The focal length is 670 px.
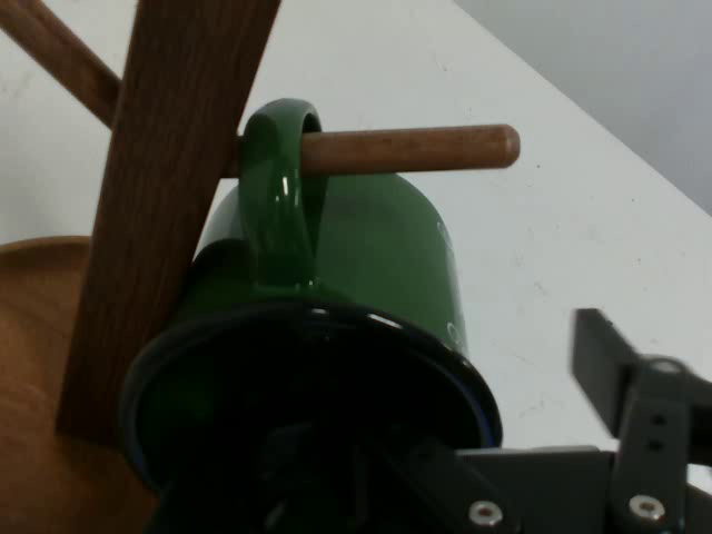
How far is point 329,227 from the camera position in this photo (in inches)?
6.24

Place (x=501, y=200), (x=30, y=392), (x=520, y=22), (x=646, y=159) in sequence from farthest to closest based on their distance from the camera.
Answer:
(x=646, y=159) > (x=520, y=22) > (x=501, y=200) > (x=30, y=392)

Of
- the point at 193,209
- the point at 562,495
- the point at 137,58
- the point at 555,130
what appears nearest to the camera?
the point at 562,495

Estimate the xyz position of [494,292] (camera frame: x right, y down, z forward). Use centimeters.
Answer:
(7.6, 1.4, 37.3)

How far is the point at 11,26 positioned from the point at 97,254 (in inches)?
2.08

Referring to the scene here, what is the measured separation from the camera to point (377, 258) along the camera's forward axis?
155 millimetres

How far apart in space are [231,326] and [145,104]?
0.155 feet

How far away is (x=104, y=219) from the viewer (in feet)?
0.496

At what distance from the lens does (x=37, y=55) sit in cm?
13.3

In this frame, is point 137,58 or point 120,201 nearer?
point 137,58

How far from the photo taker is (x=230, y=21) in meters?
0.116

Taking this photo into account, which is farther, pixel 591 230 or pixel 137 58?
pixel 591 230

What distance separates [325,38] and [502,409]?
29.6cm

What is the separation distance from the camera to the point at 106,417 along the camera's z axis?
0.209 metres

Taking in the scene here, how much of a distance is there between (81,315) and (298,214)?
7.2 centimetres

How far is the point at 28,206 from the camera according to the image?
0.292m

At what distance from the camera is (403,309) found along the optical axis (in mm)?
145

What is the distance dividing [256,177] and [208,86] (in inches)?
0.89

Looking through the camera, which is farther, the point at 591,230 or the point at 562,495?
the point at 591,230

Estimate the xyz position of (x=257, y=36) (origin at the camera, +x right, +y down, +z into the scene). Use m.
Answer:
(-0.017, -0.041, 0.119)

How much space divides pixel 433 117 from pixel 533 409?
22.7cm

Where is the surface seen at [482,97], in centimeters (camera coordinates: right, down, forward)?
(9.5, -12.8, 51.3)

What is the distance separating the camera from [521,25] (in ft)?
2.555
